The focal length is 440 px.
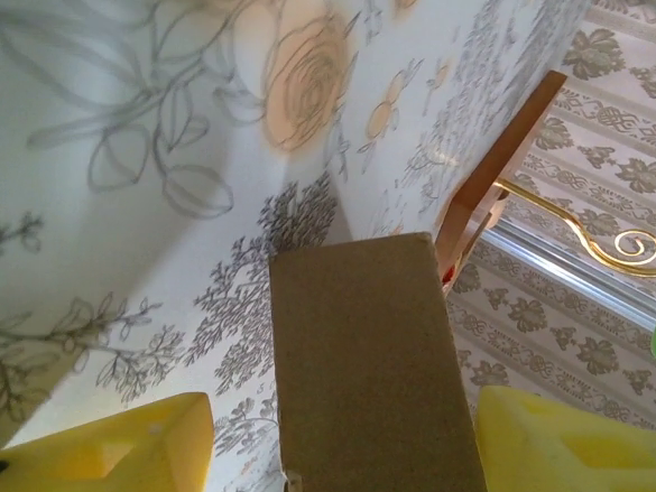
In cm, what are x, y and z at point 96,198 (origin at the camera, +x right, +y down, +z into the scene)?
(-3.1, -0.6, 5.8)

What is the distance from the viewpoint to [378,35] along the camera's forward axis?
0.10m

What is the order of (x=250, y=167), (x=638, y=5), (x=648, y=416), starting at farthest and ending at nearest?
(x=648, y=416), (x=638, y=5), (x=250, y=167)

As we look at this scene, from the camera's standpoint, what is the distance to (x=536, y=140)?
2.054 ft

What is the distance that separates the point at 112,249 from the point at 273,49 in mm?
40

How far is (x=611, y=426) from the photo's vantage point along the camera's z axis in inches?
2.76

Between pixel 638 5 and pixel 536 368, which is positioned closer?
pixel 638 5

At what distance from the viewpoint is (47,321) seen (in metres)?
0.06

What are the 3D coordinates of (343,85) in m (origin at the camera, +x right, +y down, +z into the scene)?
(0.004, -0.036, 0.098)

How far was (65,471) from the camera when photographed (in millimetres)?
69

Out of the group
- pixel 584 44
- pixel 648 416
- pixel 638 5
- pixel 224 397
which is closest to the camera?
pixel 224 397

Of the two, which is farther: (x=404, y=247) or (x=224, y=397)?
(x=224, y=397)

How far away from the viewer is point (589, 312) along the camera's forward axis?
2.579 feet

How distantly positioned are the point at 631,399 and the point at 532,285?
0.806 ft

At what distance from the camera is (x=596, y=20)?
17.30 inches

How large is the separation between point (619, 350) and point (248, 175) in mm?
874

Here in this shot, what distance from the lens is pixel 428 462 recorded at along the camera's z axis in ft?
0.28

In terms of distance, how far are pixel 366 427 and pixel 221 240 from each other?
0.160 ft

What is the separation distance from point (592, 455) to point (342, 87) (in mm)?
86

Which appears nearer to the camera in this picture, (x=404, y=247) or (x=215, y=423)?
(x=404, y=247)

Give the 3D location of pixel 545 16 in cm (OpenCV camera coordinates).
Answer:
(12.9, -13.6, 25.5)

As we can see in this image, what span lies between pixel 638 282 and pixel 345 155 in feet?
2.68

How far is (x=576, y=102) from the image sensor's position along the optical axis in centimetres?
53.1
